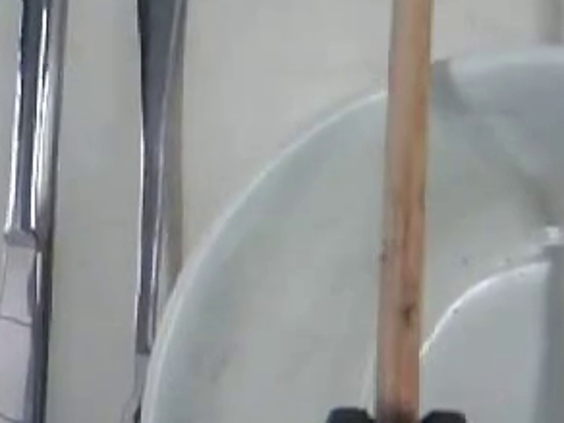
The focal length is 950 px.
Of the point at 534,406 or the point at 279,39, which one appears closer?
the point at 534,406

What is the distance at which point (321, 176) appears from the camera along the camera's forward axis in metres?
0.162

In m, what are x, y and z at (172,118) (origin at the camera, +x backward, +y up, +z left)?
(-0.235, 0.022, 0.026)

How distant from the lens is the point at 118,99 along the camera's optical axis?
24.4cm

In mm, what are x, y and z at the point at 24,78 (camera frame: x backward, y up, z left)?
(-257, 34, 66)

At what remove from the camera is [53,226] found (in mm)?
250

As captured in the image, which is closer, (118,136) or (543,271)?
(543,271)

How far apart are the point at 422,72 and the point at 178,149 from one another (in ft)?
0.324

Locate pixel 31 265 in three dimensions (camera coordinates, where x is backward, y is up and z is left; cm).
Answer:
(-25.0, -1.4, 6.3)

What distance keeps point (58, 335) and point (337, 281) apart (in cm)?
9.5

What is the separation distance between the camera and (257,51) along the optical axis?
0.225m

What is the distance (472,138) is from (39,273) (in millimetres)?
133

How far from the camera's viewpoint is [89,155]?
0.809 feet

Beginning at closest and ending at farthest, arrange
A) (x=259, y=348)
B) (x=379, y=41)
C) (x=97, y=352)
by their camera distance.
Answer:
(x=259, y=348), (x=379, y=41), (x=97, y=352)

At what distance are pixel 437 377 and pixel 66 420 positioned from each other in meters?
0.102

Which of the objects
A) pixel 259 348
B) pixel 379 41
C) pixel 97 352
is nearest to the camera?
pixel 259 348

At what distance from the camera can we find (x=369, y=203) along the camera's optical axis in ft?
0.558

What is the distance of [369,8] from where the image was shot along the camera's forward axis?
0.213 metres

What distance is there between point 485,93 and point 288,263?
0.048m

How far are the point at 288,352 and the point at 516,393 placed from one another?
4.6 cm

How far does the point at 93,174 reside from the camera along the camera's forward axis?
0.246 meters

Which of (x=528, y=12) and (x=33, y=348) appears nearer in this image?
(x=528, y=12)

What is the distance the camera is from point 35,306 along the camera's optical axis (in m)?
0.249
